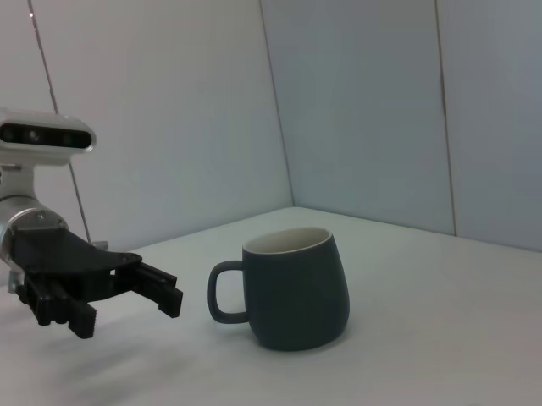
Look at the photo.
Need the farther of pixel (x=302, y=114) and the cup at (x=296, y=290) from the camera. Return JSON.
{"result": "pixel (x=302, y=114)"}

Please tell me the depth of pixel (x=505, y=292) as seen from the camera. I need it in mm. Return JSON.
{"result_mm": 492}

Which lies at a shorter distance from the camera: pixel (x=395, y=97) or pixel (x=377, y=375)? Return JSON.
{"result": "pixel (x=377, y=375)"}

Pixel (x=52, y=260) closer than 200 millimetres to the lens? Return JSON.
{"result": false}

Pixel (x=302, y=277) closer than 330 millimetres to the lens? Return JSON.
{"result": false}

